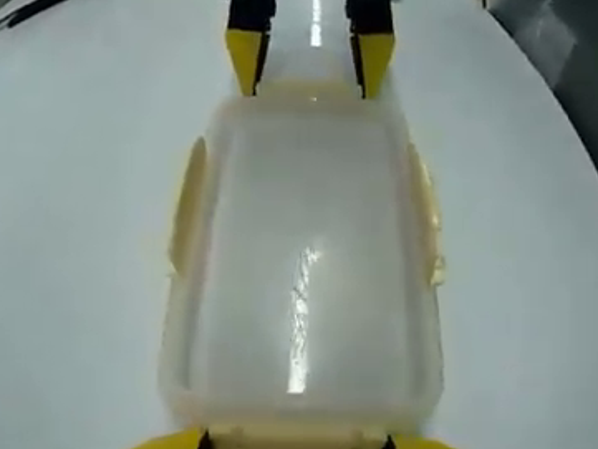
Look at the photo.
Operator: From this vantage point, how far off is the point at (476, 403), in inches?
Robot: It's 4.7 inches away.
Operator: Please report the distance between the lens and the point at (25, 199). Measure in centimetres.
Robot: Somewhere near 18.1 centimetres.
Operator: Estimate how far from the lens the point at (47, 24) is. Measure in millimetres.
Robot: Roughly 377 millimetres from the viewpoint.
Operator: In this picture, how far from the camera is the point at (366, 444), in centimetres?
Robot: The camera is 9.6 centimetres from the point at (366, 444).
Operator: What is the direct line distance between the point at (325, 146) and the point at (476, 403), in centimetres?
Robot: I get 14.6 centimetres.
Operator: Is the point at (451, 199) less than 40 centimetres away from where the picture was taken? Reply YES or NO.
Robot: YES
